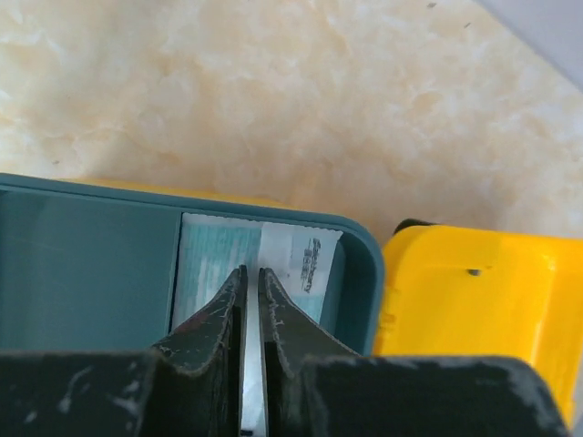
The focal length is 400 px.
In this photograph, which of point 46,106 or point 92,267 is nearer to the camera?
point 92,267

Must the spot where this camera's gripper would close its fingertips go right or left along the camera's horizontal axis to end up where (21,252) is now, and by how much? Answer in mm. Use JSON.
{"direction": "left", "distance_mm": 87}

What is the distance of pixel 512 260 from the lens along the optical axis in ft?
0.765

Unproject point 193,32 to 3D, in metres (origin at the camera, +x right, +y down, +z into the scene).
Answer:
(-0.061, -0.116, 0.242)

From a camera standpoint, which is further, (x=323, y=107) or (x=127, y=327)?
(x=323, y=107)

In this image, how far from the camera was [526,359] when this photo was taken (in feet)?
0.836

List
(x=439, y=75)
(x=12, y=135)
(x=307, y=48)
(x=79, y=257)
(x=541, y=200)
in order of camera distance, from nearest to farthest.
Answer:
(x=79, y=257)
(x=12, y=135)
(x=307, y=48)
(x=439, y=75)
(x=541, y=200)

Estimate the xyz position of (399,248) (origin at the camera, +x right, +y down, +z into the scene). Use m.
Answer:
(0.049, 0.014, 0.185)

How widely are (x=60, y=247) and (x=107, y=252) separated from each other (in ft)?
0.056

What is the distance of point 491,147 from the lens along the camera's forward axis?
0.304m

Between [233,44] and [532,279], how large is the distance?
234mm

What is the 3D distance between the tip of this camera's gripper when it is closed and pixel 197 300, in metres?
0.028

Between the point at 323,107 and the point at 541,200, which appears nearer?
the point at 323,107

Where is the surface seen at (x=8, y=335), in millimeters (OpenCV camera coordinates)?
(-109, 45, 142)

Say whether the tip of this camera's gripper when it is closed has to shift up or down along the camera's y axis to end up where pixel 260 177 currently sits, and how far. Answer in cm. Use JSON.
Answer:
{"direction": "up", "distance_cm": 4.9}

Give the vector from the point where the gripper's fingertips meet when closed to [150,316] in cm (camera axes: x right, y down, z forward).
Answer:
(-4.2, 1.8, 0.6)

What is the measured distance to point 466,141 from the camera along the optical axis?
0.979 feet

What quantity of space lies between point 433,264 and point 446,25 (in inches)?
7.26

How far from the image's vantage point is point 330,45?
0.264 metres

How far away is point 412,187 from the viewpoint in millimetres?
292

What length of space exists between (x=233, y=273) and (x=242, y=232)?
0.99 inches

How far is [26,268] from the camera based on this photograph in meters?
0.142

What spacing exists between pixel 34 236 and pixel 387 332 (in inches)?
6.17

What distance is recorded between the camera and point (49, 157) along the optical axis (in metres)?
0.230

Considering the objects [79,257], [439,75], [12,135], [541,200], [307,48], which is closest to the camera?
[79,257]

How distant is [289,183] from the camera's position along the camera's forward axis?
10.60 inches
